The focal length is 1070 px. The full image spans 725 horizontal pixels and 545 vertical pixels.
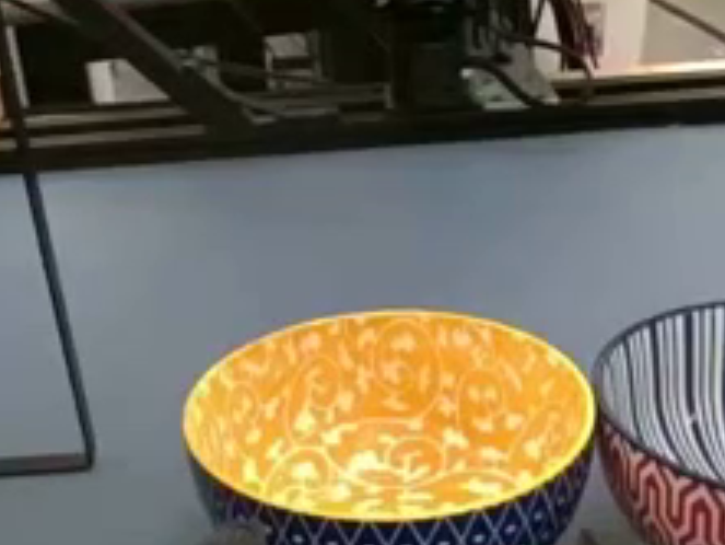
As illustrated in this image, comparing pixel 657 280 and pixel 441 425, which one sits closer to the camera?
pixel 441 425

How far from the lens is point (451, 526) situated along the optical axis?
0.27 metres

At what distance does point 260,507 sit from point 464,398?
10.1 centimetres

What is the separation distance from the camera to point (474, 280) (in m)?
0.54

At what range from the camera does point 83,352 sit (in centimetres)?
49.0

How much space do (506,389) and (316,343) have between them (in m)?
0.07

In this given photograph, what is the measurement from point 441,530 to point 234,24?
806 millimetres

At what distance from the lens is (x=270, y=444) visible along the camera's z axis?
1.164 ft

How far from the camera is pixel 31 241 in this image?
63.7 centimetres

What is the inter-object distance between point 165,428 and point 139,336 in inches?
3.70

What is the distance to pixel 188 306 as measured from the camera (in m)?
0.53

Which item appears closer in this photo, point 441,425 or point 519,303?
point 441,425

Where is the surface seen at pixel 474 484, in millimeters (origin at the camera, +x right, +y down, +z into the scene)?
(36, 68, 337)

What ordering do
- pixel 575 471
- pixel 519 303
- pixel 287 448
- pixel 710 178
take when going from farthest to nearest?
pixel 710 178 → pixel 519 303 → pixel 287 448 → pixel 575 471

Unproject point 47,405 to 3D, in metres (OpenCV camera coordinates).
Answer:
(-0.135, 0.057, 0.446)

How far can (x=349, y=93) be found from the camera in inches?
31.89

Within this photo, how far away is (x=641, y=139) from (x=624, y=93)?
2.41 inches

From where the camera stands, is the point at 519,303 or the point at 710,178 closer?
the point at 519,303

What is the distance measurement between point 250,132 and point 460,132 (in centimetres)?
14.9

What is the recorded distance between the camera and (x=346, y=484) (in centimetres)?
35.1

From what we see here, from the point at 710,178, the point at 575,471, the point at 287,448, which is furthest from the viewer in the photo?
the point at 710,178

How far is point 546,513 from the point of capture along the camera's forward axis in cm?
27.8

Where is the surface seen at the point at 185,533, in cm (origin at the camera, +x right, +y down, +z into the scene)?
(-6.2, 9.1, 36.0)
